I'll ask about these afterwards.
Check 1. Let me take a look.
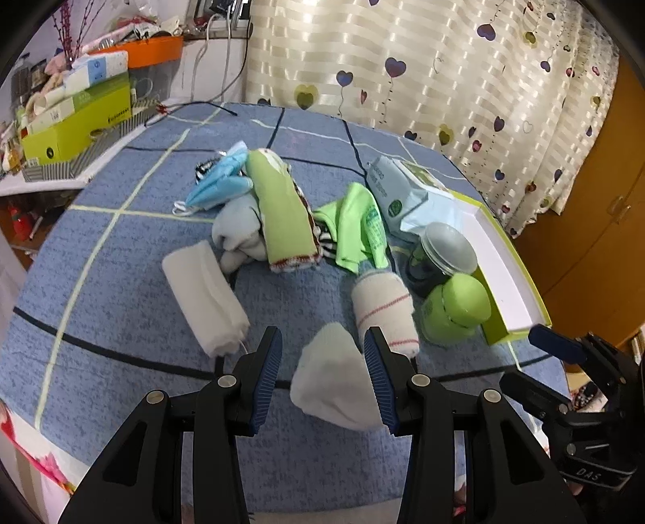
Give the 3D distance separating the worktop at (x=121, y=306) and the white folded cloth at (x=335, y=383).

The real-world distance between the worktop at (x=121, y=306) and the white folded cloth at (x=335, y=383) is approximately 18.4 cm.

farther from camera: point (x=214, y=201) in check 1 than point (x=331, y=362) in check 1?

Yes.

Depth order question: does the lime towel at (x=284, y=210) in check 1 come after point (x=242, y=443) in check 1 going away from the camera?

Yes.

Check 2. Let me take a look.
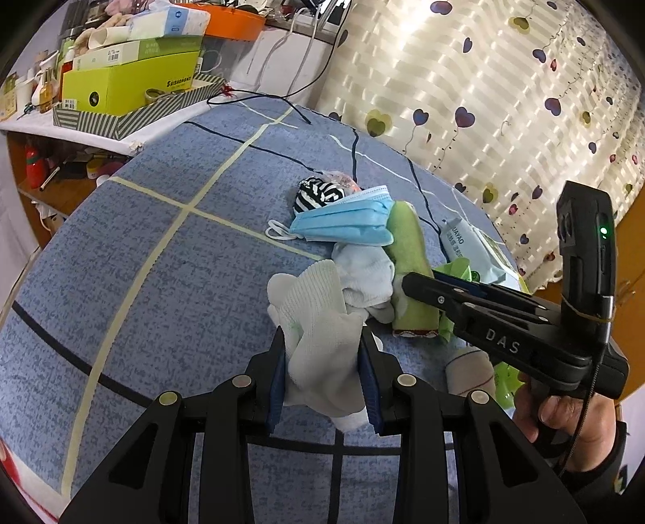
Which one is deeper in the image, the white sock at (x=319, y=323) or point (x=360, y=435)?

When point (x=360, y=435) and the white sock at (x=319, y=323) are compared by camera distance, the farther is point (x=360, y=435).

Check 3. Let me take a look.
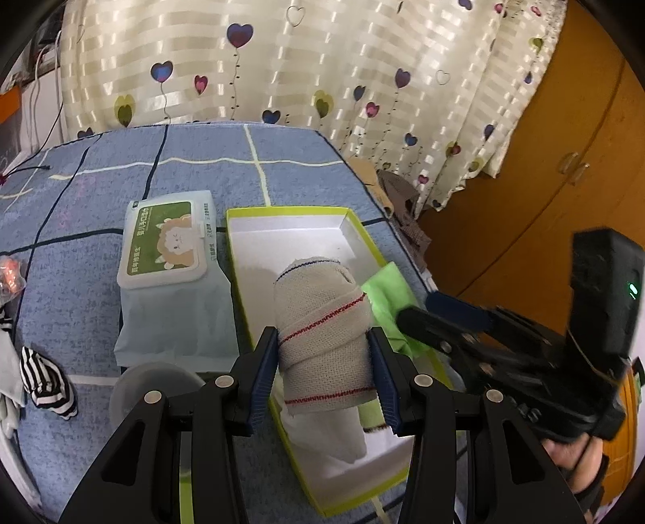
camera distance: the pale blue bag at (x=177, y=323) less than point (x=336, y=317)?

No.

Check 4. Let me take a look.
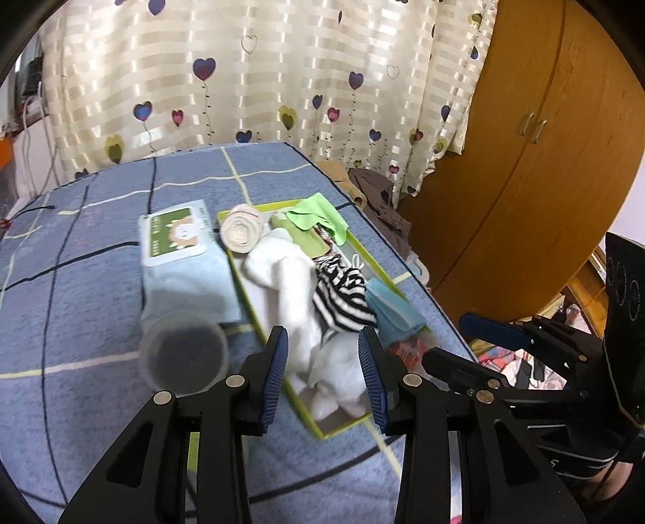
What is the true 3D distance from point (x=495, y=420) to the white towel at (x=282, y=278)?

The segment joining point (x=495, y=420) and the white towel at (x=282, y=278) has a length of 19.3 cm.

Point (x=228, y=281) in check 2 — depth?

The camera's distance to point (x=228, y=281) in check 2 comes out to 17.5 cm.

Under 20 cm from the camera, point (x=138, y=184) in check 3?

No.

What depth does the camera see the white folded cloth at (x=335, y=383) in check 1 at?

The white folded cloth at (x=335, y=383) in check 1 lies at roughly 13.0 cm from the camera.

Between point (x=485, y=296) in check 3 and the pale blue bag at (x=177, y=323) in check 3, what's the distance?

The 3D distance between point (x=485, y=296) in check 3 and the pale blue bag at (x=177, y=323) in check 3 comes to 100.4 cm.

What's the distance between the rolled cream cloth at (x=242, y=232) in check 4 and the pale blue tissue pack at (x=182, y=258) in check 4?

The pale blue tissue pack at (x=182, y=258) in check 4 lies at a distance from the rolled cream cloth at (x=242, y=232) in check 4 of about 8.1 cm.

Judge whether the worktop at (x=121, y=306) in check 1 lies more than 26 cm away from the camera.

No.

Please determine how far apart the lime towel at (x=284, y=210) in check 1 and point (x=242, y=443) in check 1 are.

Measured point to point, the lime towel at (x=284, y=210) in check 1 and point (x=242, y=443) in check 1 are 18.0 cm apart.

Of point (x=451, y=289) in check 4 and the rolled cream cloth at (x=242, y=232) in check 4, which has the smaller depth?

Of point (x=451, y=289) in check 4 and the rolled cream cloth at (x=242, y=232) in check 4, the shallower in depth is the rolled cream cloth at (x=242, y=232) in check 4.

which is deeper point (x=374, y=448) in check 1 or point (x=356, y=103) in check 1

Seen from the camera, of point (x=374, y=448) in check 1 and point (x=356, y=103) in check 1 the further one is point (x=356, y=103) in check 1.

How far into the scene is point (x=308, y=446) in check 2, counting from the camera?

The camera is separated from point (x=308, y=446) in check 2 by 12.7 cm.

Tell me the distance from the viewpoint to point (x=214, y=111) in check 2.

The depth of point (x=214, y=111) in check 2 is 32.5 cm.

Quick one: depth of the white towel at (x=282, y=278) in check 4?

The distance between the lens and the white towel at (x=282, y=278) in check 4 is 21.9 cm.

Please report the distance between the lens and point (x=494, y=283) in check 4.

Seen from the camera, point (x=494, y=283) in check 4 lies at a depth of 80.1 cm.

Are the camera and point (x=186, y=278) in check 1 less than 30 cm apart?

Yes.

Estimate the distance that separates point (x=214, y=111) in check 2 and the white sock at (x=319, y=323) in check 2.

A string stretched from point (x=214, y=111) in check 2 to the white sock at (x=319, y=323) in check 2 would measure 40.8 cm.

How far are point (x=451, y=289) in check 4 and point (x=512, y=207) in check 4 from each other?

The estimated distance from point (x=512, y=207) in check 4 to point (x=451, y=289) in check 4 is 46.6 cm.

